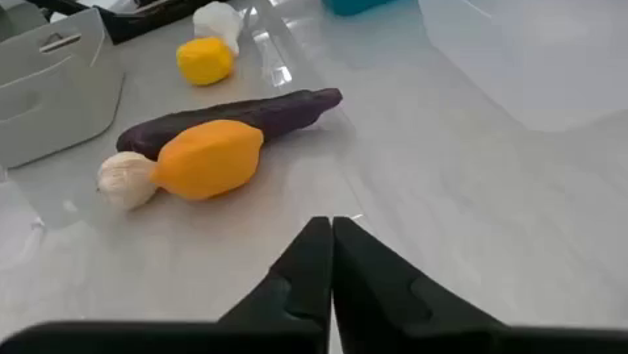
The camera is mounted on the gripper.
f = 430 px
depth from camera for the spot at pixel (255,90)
Approximately 41.3 cm
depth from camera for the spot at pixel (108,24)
Approximately 64.5 cm
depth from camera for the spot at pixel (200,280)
Approximately 25.3 cm
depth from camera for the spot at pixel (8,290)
Approximately 29.1 cm
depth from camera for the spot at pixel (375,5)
Approximately 47.6 cm
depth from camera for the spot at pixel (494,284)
Approximately 20.5 cm
